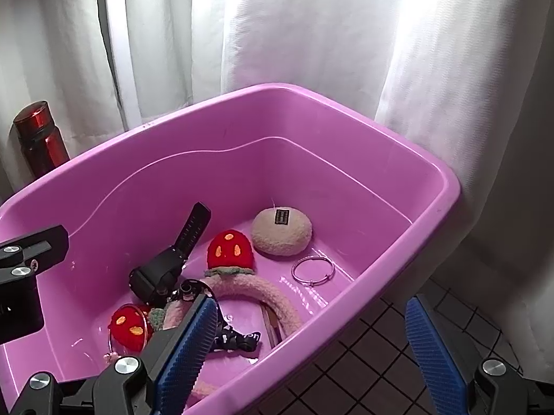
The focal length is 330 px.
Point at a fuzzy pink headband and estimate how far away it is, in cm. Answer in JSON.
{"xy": [267, 292], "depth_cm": 33.8}
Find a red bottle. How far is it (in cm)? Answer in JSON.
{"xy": [40, 138], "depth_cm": 33.1}
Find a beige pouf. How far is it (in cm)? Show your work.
Position in the image: (282, 232)
Edges: (250, 232), (313, 232)
Apparent size = 313 − 250 = 63 px
Real size ≈ 7.8 cm
Distance = focal length × real size / apparent size = 330 × 7.8 / 63 = 40.9 cm
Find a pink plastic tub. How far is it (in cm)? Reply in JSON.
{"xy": [436, 181], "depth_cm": 25.3}
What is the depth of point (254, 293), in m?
0.347
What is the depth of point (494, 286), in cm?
34.7
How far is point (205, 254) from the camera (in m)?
0.396
